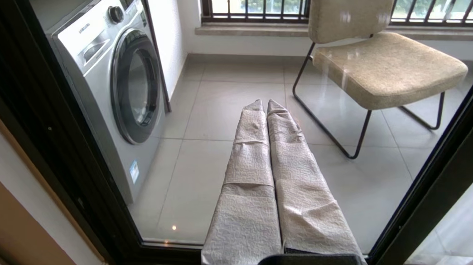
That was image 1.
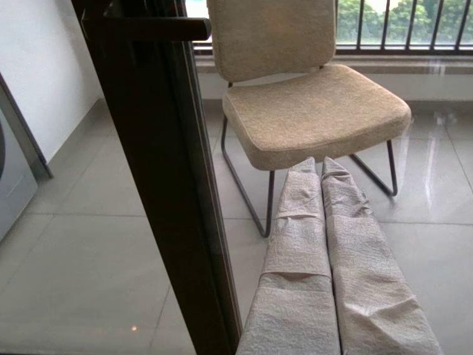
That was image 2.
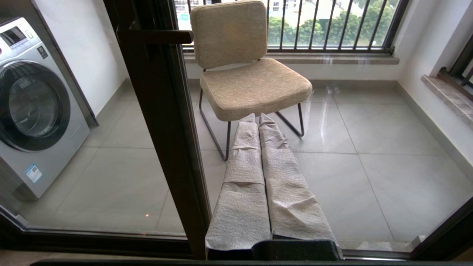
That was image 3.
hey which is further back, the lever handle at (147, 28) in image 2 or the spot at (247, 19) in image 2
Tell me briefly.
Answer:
Probably the spot at (247, 19) in image 2.
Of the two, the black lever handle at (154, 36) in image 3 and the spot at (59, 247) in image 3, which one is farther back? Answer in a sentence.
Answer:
The farther one is the spot at (59, 247) in image 3.
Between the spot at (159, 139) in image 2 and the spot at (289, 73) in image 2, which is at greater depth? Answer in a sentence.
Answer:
It's the spot at (289, 73) in image 2.
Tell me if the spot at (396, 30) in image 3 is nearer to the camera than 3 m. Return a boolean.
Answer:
true
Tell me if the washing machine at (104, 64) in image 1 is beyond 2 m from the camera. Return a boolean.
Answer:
false
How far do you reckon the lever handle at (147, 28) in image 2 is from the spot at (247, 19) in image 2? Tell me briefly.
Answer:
About 1.24 m, straight-line.
